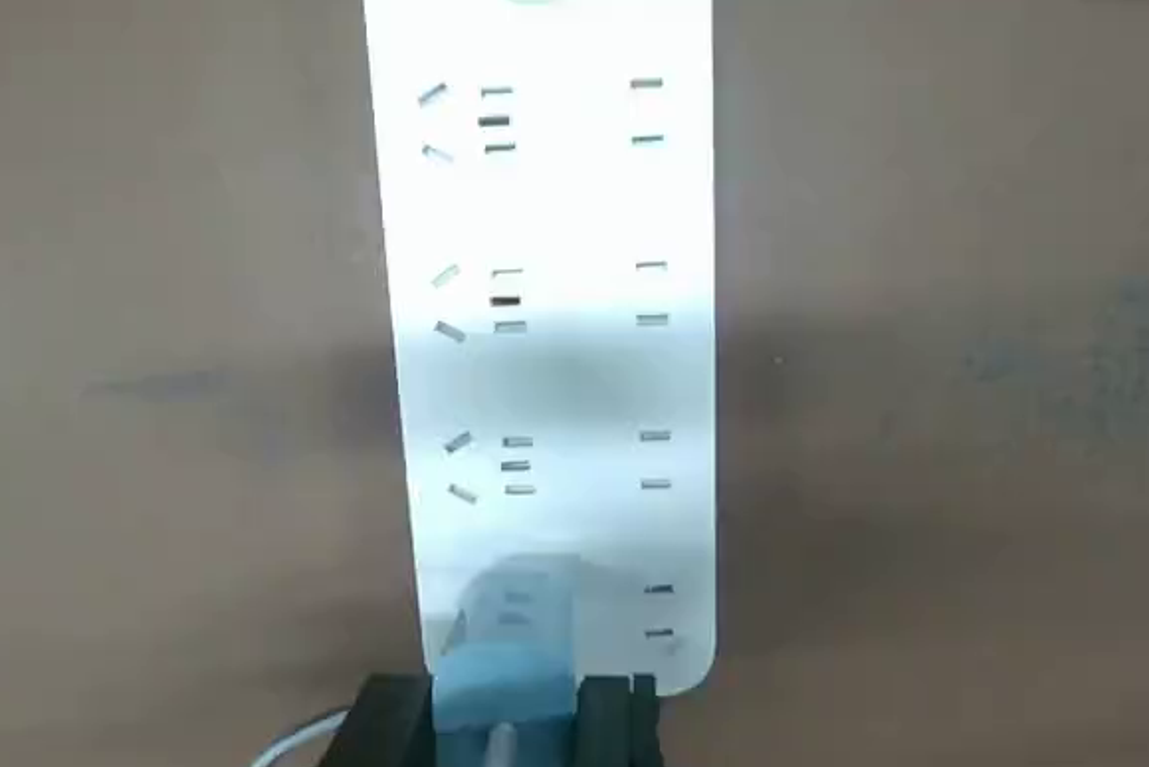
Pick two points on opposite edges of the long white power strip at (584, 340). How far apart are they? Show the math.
Actual size ≈ 8.3 cm
Edges: (396, 343), (713, 339)
Size in the image = √((713 − 396)² + (343 − 339)²) = 317 px
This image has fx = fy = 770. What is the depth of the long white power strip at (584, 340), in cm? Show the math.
Distance = focal length × actual size / size in the image = 770 × 8.3 / 317 = 20.2 cm
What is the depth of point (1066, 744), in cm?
23.7
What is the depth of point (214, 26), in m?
0.195
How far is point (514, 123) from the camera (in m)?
0.189
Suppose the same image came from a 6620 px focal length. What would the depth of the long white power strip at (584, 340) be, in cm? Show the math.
Distance = focal length × actual size / size in the image = 6620 × 8.3 / 317 = 173.3 cm
